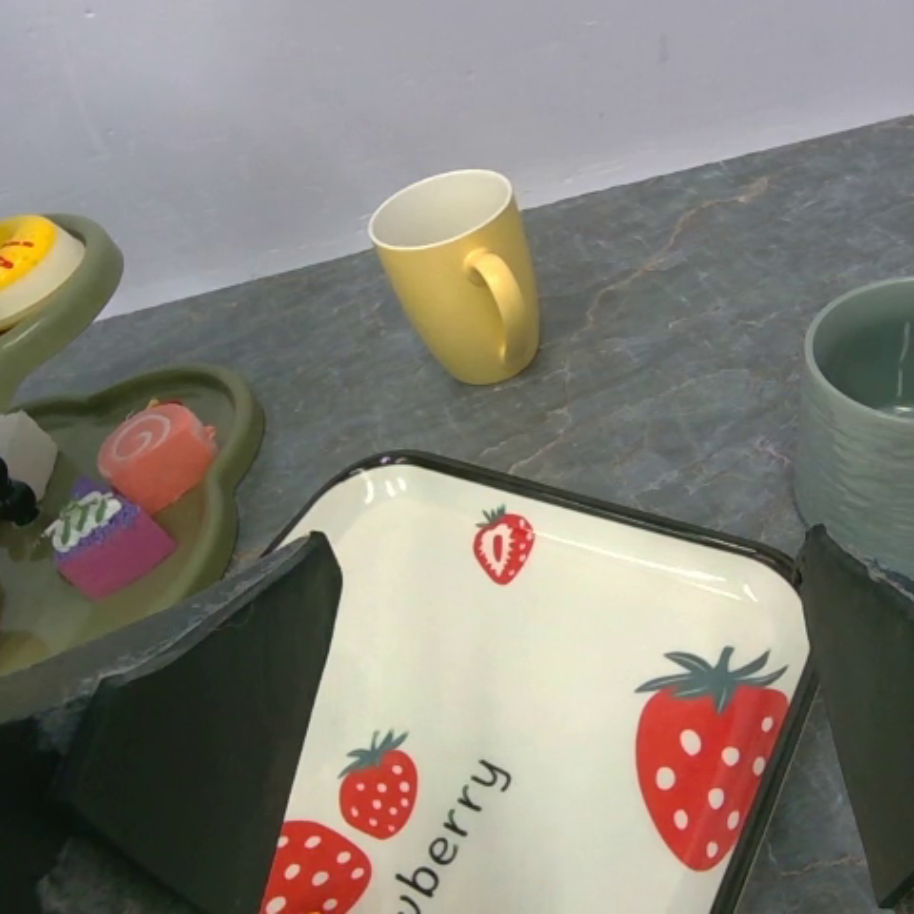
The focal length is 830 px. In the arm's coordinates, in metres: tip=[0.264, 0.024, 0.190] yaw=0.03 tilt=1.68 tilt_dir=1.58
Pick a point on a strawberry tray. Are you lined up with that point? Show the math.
Strawberry tray: pixel (564, 695)
Going straight down, the gripper lands at: (685, 886)
Offset right in the image ≈ -0.042 m
Offset up in the image ≈ 0.074 m
Image right, in the arm's axes = (cos(yaw), sin(yaw)) = (cos(0.03), sin(0.03)) = (1.000, 0.030)
Image up, in the arm's axes = (-sin(yaw), cos(yaw)) = (-0.030, 1.000)
Move = offset right · image right + offset up · image up = -0.042 · (1.000, 0.030) + 0.074 · (-0.030, 1.000) = (-0.044, 0.073) m
Target = tip + move = (0.264, 0.024) + (-0.044, 0.073) = (0.220, 0.097) m
Length of the move = √((-0.044)² + 0.073²) = 0.085 m
Lined up (within 0.02 m)? 0.085 ≥ 0.02, so no
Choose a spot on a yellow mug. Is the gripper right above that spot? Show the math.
Yellow mug: pixel (463, 261)
Going straight down, the gripper lands at: (685, 886)
Offset right in the image ≈ -0.076 m
Offset up in the image ≈ 0.269 m
Image right, in the arm's axes = (cos(yaw), sin(yaw)) = (cos(0.03), sin(0.03)) = (1.000, 0.030)
Image up, in the arm's axes = (-sin(yaw), cos(yaw)) = (-0.030, 1.000)
Move = offset right · image right + offset up · image up = -0.076 · (1.000, 0.030) + 0.269 · (-0.030, 1.000) = (-0.084, 0.267) m
Target = tip + move = (0.264, 0.024) + (-0.084, 0.267) = (0.180, 0.291) m
Length of the move = √((-0.084)² + 0.267²) = 0.280 m
Lined up (within 0.02 m)? 0.280 ≥ 0.02, so no
